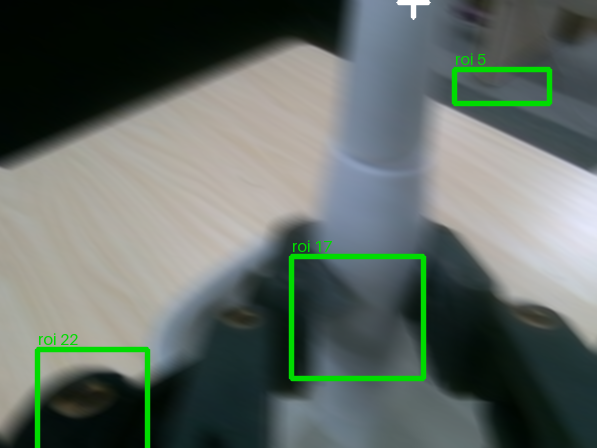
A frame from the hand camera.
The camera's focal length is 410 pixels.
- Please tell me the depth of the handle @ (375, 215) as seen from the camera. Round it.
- 8 centimetres.
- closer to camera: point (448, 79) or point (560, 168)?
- Point (560, 168).
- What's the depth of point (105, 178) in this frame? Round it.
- 36 centimetres.
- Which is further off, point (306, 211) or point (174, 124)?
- Point (174, 124).
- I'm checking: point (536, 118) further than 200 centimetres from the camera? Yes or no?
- No.
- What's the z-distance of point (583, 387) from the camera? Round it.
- 5 centimetres.
